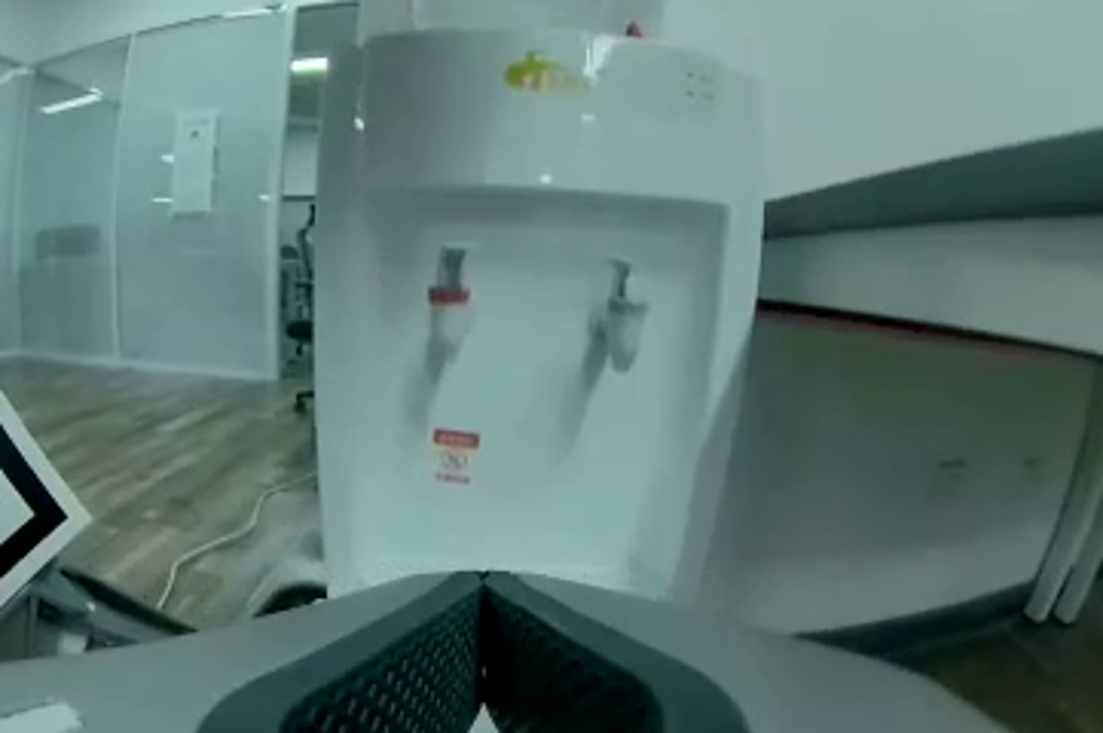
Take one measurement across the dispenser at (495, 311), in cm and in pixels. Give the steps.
Real span ~ 28.9 cm
Endpoints: (315, 310), (749, 314)
Span in the image = sqrt((749 - 315)**2 + (314 - 310)**2) = 434 px
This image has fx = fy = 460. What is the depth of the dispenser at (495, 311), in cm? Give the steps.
Depth = focal length * real span / span in the image = 460 * 28.9 / 434 = 30.6 cm
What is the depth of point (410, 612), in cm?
8.7
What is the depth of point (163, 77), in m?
2.389
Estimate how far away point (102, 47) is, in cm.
240.1
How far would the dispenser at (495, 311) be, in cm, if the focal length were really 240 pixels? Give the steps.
Depth = focal length * real span / span in the image = 240 * 28.9 / 434 = 16.0 cm
